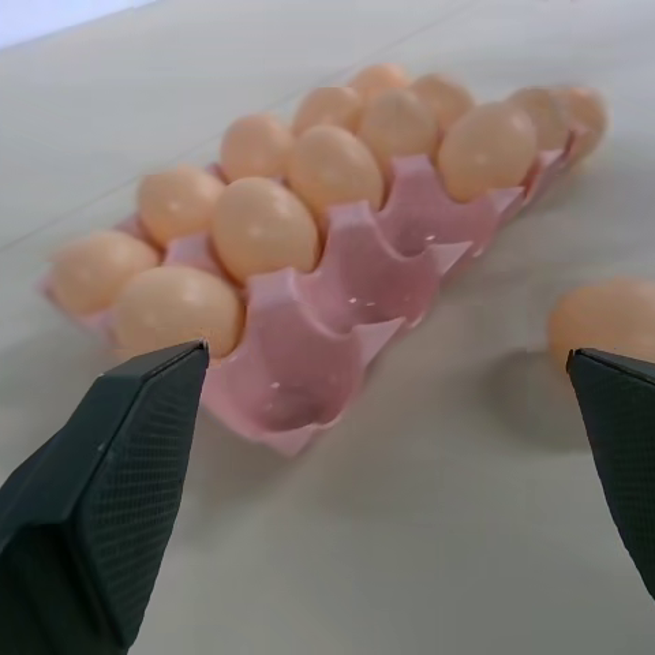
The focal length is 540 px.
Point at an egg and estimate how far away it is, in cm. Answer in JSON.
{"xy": [486, 153], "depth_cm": 21.3}
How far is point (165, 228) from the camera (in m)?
0.201
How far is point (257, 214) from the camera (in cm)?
18.2
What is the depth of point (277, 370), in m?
0.175
